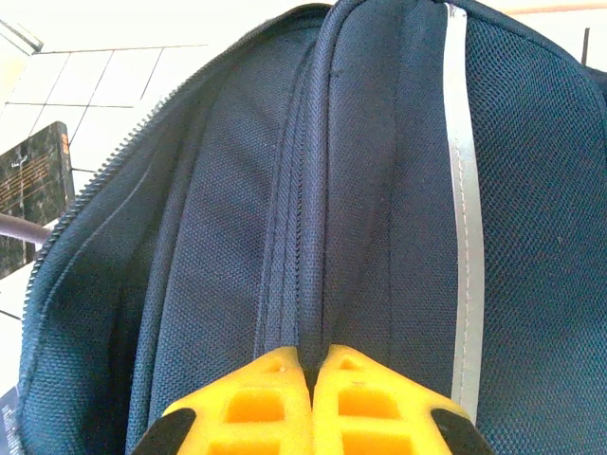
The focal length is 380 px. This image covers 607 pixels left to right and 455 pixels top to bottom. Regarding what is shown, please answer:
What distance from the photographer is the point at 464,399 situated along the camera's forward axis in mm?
102

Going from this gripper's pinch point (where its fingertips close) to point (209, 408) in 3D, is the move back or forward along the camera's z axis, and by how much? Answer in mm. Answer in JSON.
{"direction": "back", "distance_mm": 29}

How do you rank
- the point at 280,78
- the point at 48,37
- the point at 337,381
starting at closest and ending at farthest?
1. the point at 337,381
2. the point at 280,78
3. the point at 48,37

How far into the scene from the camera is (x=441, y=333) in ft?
0.343

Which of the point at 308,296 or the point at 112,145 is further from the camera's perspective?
the point at 112,145

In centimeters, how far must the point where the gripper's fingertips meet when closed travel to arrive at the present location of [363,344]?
1.8

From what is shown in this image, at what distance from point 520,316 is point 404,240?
0.040 m

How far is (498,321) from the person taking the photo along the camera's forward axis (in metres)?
0.106

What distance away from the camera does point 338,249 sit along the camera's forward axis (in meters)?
0.093

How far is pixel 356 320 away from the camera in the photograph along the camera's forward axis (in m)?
0.103

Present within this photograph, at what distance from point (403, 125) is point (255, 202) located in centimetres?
5.1

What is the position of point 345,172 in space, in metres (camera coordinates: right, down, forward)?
(0.011, -0.015, 0.097)

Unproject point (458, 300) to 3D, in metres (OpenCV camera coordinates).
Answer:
(0.044, 0.020, 0.106)

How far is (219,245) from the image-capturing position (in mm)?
108

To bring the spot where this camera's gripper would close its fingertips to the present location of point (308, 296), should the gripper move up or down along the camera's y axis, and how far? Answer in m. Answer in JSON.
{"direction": "up", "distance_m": 0.020}

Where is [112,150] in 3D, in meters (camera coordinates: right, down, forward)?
(-0.252, -0.108, 0.492)

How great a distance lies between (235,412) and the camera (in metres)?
0.069

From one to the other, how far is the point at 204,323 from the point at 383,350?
0.050 meters

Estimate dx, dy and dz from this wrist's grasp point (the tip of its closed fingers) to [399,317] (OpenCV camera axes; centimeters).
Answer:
(2.5, -1.0, 1.3)

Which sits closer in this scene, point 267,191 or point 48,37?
point 267,191

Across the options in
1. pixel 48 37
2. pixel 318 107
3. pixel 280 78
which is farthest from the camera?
pixel 48 37

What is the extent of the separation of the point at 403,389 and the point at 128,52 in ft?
2.069

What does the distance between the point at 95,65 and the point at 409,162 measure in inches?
24.39

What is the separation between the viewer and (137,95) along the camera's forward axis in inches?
20.12

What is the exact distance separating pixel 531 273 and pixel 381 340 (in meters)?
0.049

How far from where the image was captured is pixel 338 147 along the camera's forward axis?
3.78 inches

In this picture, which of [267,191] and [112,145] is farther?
[112,145]
